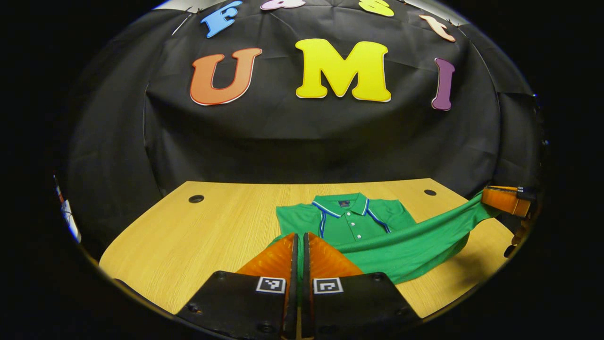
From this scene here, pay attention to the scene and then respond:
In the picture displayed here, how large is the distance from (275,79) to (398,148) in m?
0.56

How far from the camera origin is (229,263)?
0.689 ft

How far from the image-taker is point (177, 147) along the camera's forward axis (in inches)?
20.36

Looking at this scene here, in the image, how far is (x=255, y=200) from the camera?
1.453ft

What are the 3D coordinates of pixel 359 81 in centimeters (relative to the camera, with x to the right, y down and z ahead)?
(20.9, -36.4, 41.6)

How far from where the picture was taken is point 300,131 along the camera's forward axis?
509 millimetres

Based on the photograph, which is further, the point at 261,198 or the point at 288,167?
the point at 288,167

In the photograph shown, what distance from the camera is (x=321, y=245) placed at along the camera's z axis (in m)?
0.11

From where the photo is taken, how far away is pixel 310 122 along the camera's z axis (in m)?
0.50

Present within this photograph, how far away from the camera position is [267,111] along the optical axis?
486 millimetres

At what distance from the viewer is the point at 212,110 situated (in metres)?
0.46

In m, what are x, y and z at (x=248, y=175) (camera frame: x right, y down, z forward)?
(-0.210, 0.014, 0.579)

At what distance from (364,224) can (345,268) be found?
0.27 meters

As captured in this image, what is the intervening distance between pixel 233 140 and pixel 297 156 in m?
0.25

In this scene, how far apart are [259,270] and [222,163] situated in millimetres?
578

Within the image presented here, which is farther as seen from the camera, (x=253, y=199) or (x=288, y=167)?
(x=288, y=167)

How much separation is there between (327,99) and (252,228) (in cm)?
50.1

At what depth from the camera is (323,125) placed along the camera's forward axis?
1.630ft

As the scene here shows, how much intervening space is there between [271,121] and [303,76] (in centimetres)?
22.1

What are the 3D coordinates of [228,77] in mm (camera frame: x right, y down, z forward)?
(-286, -424, 431)
